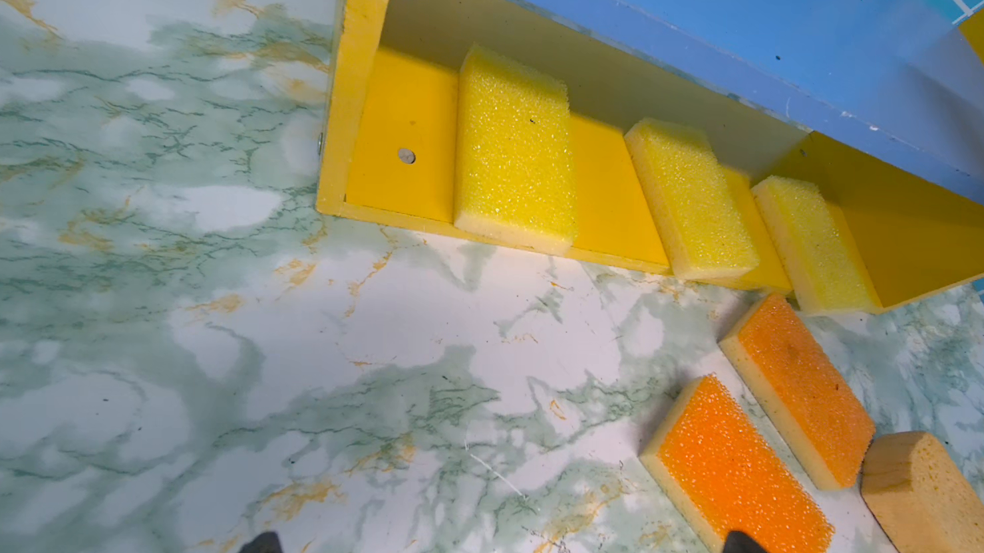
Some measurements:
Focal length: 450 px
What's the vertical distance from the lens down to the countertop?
20.8 cm

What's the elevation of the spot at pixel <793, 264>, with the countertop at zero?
1.9 cm

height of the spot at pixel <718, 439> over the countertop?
1.9 cm

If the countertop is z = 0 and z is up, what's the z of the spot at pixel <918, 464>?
3.3 cm

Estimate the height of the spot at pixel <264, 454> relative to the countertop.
0.0 cm

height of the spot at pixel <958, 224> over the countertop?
8.4 cm

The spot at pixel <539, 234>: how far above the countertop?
2.7 cm

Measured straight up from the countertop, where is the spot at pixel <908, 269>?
3.9 cm

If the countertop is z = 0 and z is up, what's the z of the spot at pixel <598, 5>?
13.8 cm

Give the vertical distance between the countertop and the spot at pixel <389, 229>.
0.0 cm

